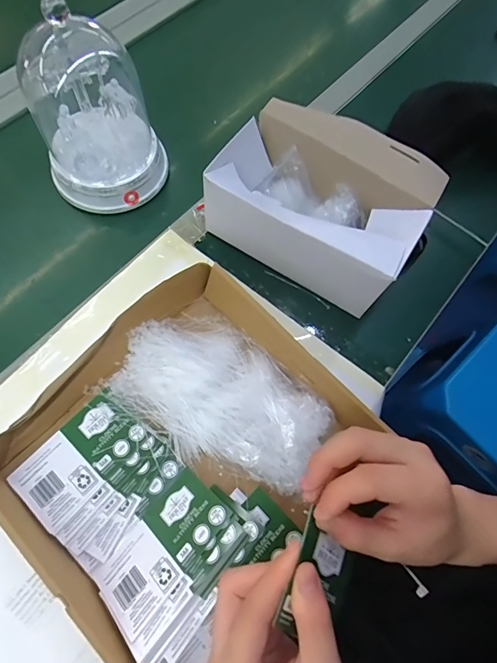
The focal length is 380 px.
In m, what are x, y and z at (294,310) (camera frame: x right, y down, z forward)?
(0.057, -0.026, 0.481)

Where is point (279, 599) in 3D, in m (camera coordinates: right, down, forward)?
(0.018, 0.155, 0.221)

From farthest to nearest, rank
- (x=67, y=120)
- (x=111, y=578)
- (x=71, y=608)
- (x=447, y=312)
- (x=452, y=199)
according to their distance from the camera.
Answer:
(x=447, y=312) > (x=452, y=199) > (x=67, y=120) > (x=111, y=578) > (x=71, y=608)

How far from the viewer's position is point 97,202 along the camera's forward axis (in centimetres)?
49.7

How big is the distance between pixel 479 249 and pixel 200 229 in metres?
0.39

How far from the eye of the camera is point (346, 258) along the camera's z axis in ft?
1.30

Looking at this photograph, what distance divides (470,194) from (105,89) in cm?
52.8

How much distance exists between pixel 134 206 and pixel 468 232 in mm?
464

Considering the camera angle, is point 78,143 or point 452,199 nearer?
point 78,143

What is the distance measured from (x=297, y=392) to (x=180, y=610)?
0.727 ft

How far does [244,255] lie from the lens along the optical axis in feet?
1.63

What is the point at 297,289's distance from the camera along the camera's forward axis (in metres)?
0.48

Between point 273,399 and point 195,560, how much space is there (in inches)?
6.41

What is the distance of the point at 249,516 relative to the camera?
0.36 m

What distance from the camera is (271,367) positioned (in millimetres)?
422

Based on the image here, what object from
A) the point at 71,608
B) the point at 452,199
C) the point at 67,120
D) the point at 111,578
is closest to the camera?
the point at 71,608

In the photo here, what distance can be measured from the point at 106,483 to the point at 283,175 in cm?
39.1

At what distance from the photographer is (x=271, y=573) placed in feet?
0.76

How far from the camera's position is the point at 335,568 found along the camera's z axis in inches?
10.12

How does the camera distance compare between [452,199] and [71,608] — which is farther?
[452,199]

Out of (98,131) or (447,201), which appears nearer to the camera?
(98,131)

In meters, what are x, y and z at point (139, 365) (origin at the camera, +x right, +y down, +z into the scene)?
(-0.115, 0.035, 0.404)

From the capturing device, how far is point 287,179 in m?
0.46
